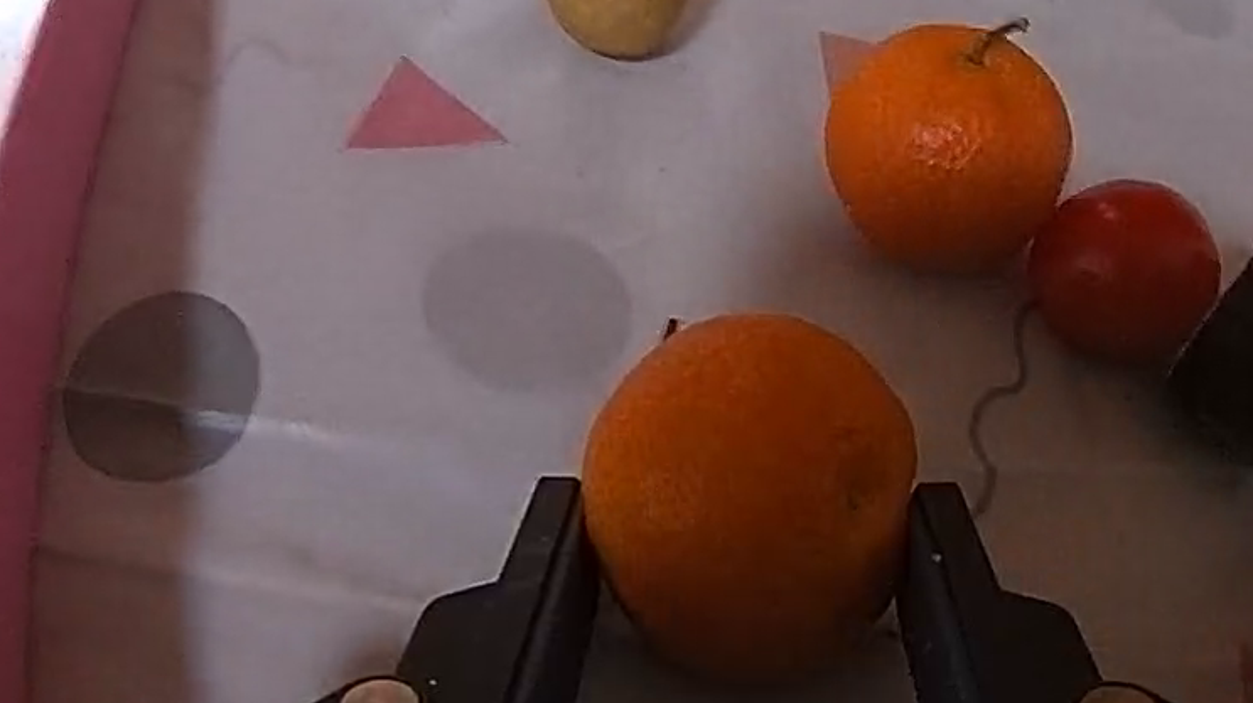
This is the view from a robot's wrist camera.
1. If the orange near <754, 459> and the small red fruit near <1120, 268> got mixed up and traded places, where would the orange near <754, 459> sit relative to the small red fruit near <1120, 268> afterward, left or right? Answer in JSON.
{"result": "right"}
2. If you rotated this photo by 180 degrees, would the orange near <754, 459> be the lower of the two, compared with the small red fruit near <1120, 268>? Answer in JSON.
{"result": "no"}
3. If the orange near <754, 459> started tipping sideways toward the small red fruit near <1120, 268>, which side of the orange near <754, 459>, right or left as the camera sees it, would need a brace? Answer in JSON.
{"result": "right"}
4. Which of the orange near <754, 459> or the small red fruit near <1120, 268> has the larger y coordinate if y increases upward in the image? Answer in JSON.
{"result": "the small red fruit"}
